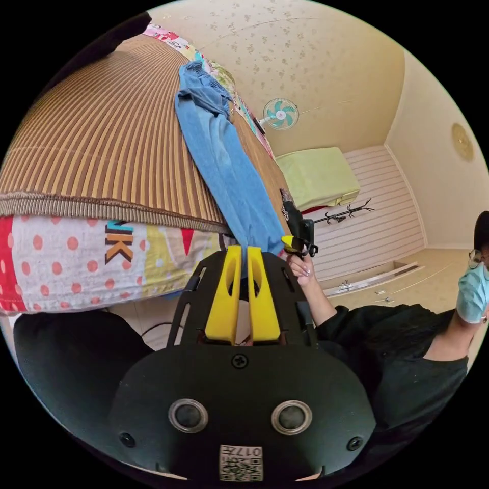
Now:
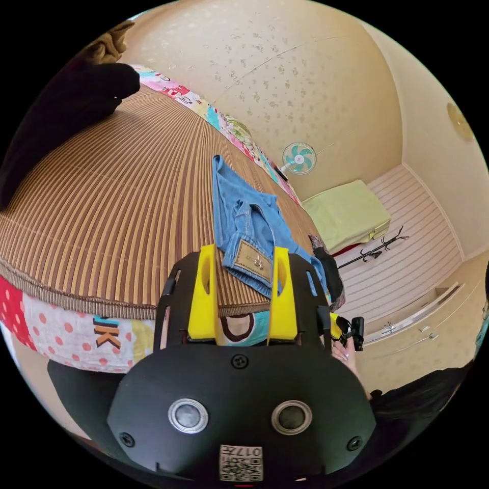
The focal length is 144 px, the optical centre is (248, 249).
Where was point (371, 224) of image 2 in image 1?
[339, 190]
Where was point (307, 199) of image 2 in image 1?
[282, 156]
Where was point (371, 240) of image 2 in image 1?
[337, 205]
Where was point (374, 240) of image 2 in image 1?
[340, 205]
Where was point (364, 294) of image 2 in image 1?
[325, 253]
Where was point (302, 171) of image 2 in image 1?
[281, 127]
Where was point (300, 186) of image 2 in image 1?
[276, 141]
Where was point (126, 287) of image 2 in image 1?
[140, 194]
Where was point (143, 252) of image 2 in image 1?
[154, 166]
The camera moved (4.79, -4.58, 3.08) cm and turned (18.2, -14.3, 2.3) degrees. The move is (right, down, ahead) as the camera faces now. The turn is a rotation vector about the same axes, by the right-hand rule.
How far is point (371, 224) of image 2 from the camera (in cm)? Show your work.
In image 1: (339, 190)
Lens distortion: too large to triangulate
Depth ≈ 167.7 cm
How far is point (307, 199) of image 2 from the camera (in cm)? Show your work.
In image 1: (282, 156)
Lens distortion: too large to triangulate
Depth ≈ 229.3 cm
